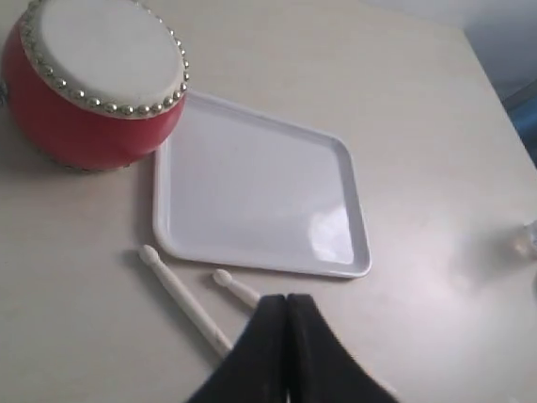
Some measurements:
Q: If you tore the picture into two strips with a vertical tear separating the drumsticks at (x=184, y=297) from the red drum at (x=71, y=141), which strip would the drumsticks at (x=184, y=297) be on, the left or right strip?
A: right
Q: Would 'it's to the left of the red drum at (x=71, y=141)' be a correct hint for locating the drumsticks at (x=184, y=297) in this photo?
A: no
